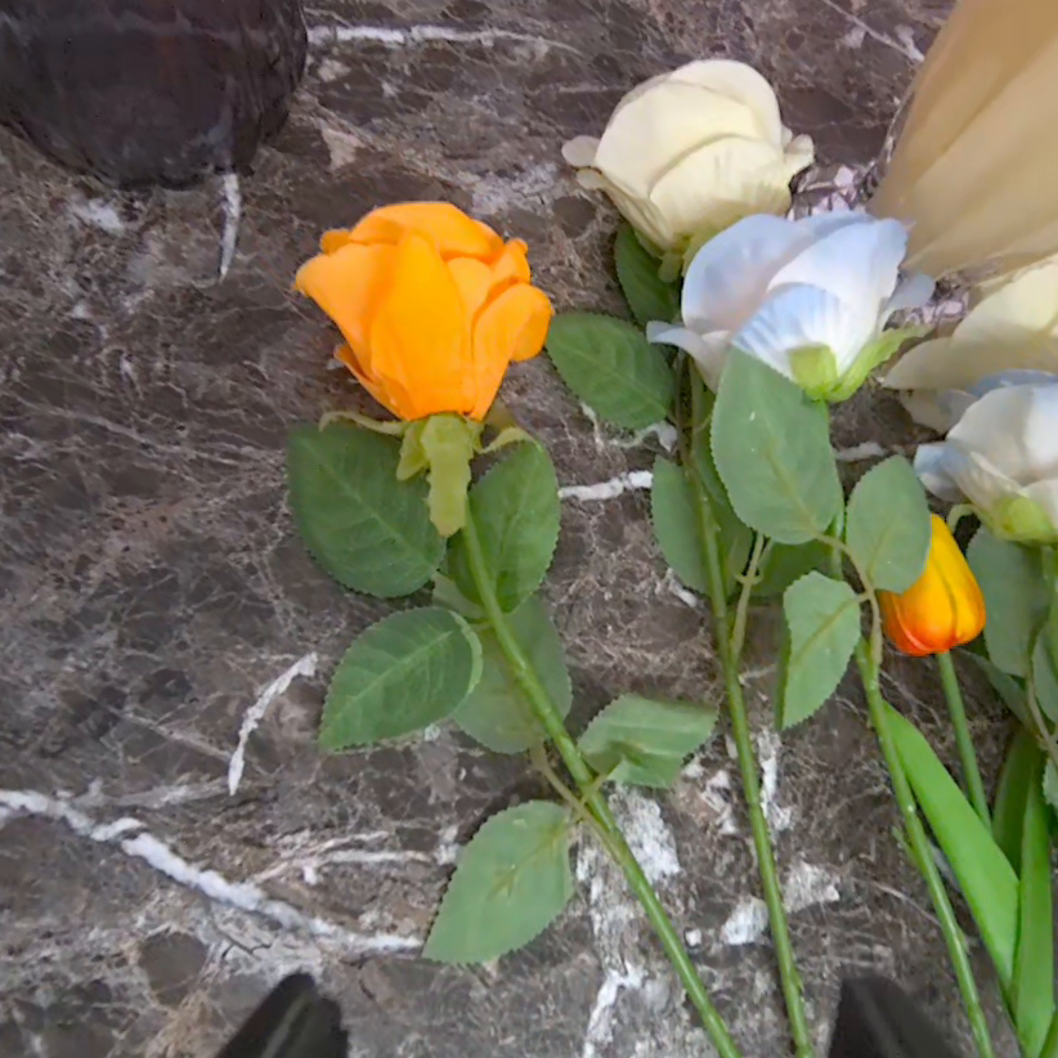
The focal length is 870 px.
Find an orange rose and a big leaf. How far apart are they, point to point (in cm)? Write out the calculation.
Orange rose: pixel (430, 299), depth ≈ 24.3 cm
Big leaf: pixel (507, 895), depth ≈ 25.7 cm
Gap in the image plane ≈ 16.3 cm
Depth gap = 25.7 − 24.3 = 1.4 cm
Total distance = √(gap in the image plane² + depth gap²) = √(16.3² + 1.4²) = 16.4 cm
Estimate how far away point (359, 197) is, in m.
0.302
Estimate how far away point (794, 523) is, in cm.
27.9
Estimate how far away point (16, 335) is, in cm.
25.8
